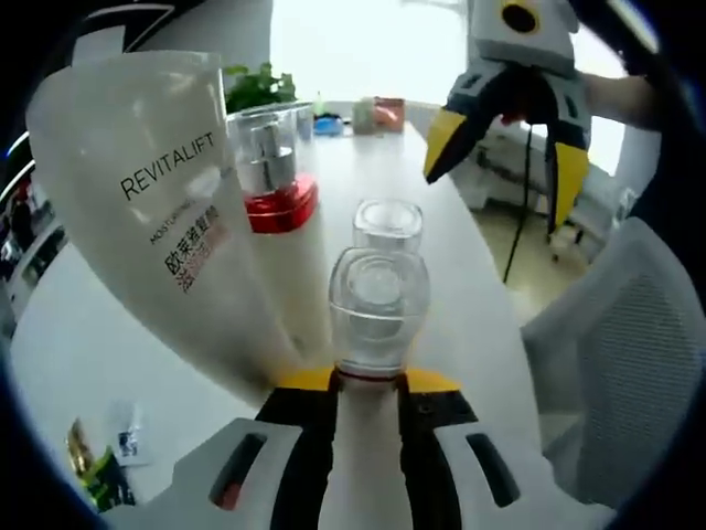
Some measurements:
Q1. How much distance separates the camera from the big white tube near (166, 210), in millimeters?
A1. 34

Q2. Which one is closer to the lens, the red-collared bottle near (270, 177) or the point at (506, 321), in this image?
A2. red-collared bottle near (270, 177)

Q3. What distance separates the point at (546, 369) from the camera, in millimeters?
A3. 157

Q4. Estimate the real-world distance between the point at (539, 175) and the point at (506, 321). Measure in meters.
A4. 2.404

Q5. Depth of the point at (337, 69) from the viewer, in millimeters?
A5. 1580

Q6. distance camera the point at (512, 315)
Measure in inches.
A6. 7.8

